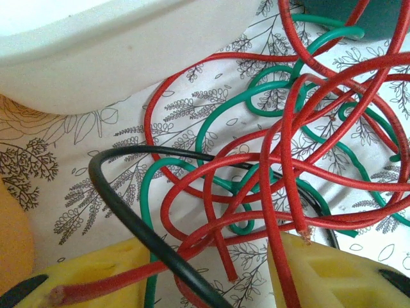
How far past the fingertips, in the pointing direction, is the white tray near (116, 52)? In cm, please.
1.8 centimeters
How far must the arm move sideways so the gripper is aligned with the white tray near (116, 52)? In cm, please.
left by 3.2 centimeters
